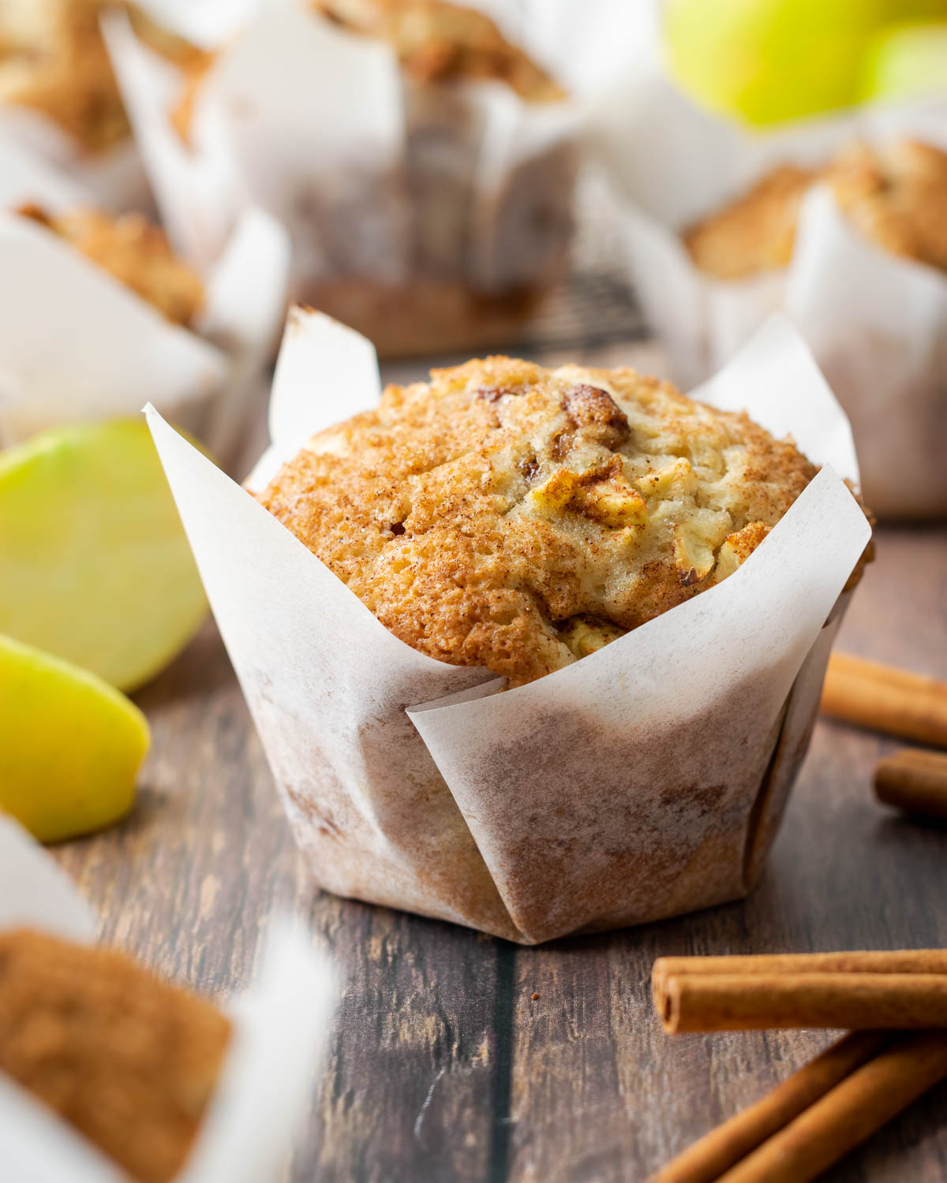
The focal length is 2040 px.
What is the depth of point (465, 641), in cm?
22.5
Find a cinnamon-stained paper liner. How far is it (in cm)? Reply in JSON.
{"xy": [546, 749], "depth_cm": 22.7}
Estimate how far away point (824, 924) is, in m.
0.25
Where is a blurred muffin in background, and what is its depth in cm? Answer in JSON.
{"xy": [129, 255], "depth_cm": 35.7}
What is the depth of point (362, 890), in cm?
25.4
